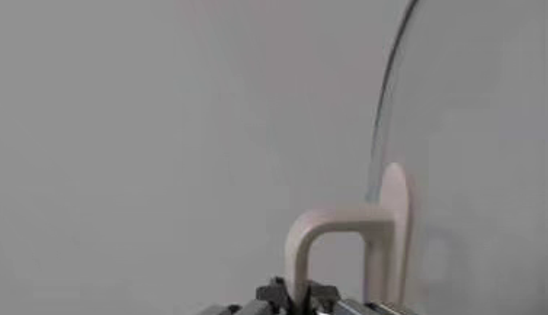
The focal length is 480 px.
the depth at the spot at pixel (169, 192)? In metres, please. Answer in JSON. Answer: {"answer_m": 0.675}
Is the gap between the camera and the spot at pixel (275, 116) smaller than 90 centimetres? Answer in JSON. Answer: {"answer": true}
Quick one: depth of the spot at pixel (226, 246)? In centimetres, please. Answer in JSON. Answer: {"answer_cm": 68.3}
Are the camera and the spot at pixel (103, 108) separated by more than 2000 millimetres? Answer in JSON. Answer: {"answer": false}
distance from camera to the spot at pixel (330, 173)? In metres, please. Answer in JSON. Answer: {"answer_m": 0.644}
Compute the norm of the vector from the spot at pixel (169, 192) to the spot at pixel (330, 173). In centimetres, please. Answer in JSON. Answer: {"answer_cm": 22.8}
